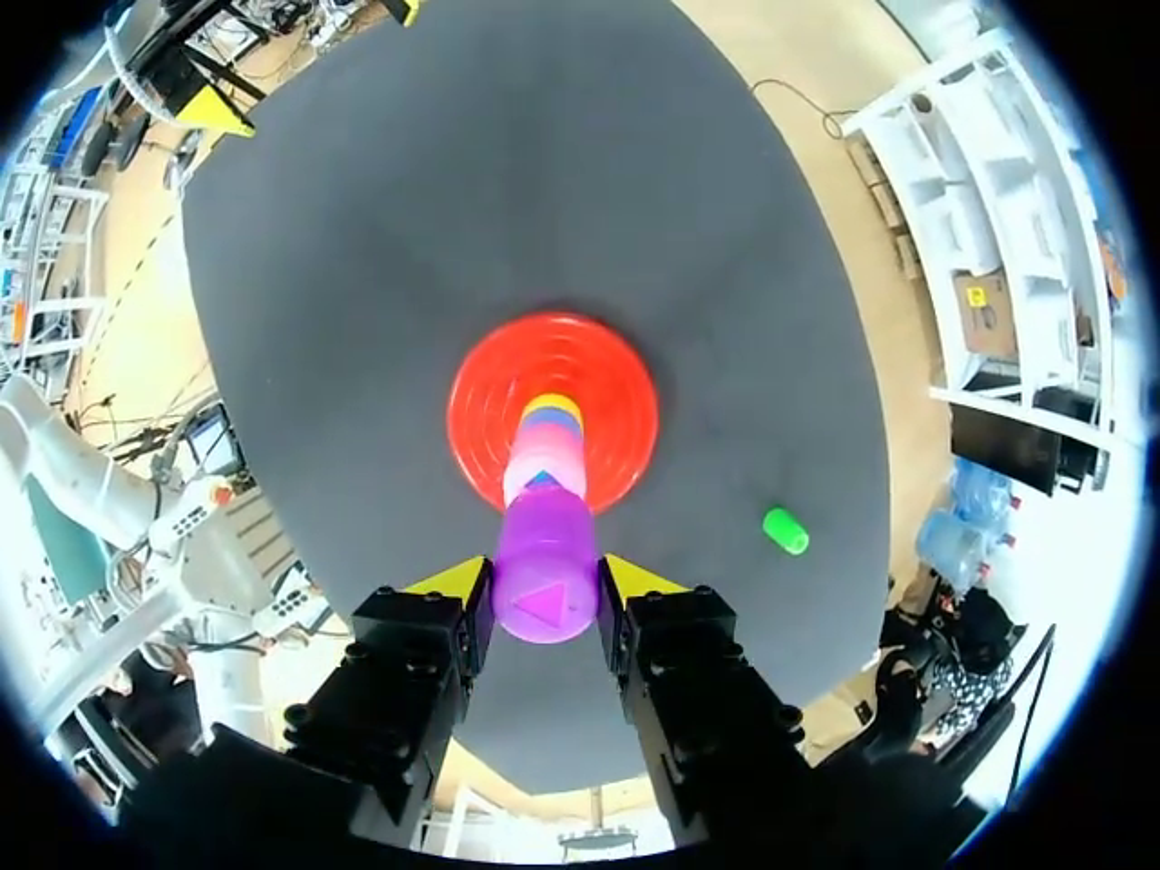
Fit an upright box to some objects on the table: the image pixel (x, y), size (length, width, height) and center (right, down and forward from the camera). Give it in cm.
- green cylinder: [785, 530]; [3.1, 2.9, 4.9]; [20.0, 9.3, 32.8] cm

